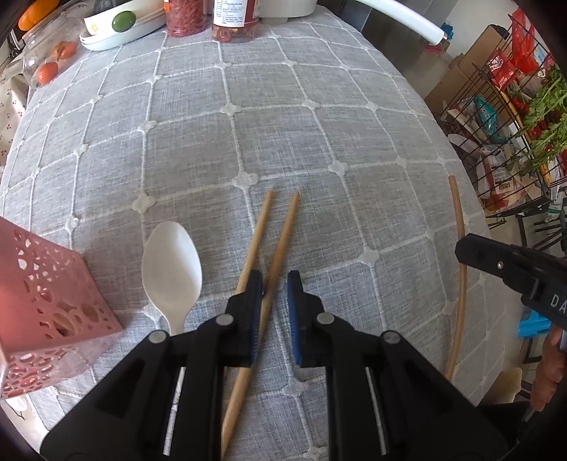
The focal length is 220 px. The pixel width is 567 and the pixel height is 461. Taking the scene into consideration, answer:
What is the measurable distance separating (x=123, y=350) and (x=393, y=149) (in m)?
0.273

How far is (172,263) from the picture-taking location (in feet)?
0.384

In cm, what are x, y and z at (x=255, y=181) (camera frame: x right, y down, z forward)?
(-1.2, -2.8, 14.5)

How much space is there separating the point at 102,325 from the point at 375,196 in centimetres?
20.6

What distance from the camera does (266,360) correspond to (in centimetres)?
11.3

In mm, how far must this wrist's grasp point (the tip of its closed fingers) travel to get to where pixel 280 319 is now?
25

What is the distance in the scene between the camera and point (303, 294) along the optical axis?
9.3 cm

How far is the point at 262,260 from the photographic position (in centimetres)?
13.1

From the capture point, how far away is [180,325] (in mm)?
109

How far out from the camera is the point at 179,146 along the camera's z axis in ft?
0.476

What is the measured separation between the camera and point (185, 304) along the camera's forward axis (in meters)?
0.113

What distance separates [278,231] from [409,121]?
0.204 metres

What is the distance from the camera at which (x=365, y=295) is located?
133 millimetres

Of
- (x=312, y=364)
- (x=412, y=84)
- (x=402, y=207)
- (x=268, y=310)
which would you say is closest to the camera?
(x=312, y=364)

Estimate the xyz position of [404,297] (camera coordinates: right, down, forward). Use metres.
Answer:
(0.098, 0.056, 0.136)

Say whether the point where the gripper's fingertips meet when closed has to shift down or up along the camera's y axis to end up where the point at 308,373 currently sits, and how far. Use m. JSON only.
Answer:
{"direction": "down", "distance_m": 0.061}

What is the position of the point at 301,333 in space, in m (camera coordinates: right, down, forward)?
(0.010, 0.039, 0.071)

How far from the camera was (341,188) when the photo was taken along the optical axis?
0.154 metres

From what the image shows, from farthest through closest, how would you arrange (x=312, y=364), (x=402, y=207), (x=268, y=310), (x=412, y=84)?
(x=412, y=84)
(x=402, y=207)
(x=268, y=310)
(x=312, y=364)

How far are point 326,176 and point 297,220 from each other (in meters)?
0.042

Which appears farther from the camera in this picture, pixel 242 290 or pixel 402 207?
pixel 402 207

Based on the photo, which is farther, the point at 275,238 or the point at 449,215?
the point at 449,215

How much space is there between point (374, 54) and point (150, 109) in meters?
0.319

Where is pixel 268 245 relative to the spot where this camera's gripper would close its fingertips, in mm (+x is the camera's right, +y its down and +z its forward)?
(-3, -21, 4)

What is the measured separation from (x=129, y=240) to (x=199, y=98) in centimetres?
13.0

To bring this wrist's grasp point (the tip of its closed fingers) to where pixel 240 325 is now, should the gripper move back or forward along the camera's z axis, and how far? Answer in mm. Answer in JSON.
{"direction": "back", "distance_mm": 55}

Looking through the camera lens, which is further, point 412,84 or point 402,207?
point 412,84
